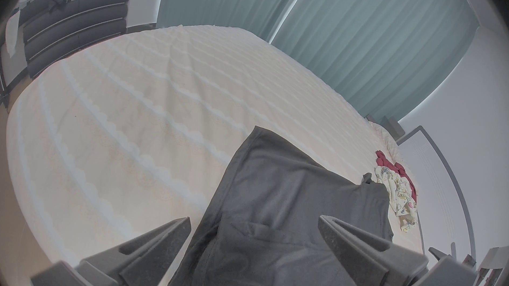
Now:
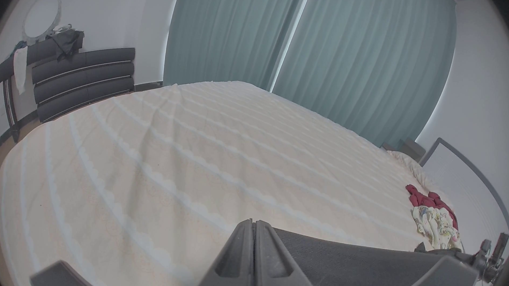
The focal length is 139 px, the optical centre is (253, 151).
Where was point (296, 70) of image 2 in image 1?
[298, 27]
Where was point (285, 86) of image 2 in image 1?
[285, 40]
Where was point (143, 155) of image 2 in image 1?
[170, 77]
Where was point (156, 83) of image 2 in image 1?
[149, 25]
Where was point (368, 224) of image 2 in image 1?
[334, 155]
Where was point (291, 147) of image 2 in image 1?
[282, 90]
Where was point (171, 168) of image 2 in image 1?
[194, 87]
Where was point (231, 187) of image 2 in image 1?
[238, 104]
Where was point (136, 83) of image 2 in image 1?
[128, 26]
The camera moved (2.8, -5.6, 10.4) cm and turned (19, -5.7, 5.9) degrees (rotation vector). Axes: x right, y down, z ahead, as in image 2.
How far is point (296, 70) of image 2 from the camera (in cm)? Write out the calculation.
Match in image 1: (298, 27)
Lens distortion: too large to triangulate
Depth: about 120.7 cm
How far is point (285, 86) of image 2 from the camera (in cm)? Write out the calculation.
Match in image 1: (285, 40)
Lens distortion: too large to triangulate
Depth: about 130.8 cm
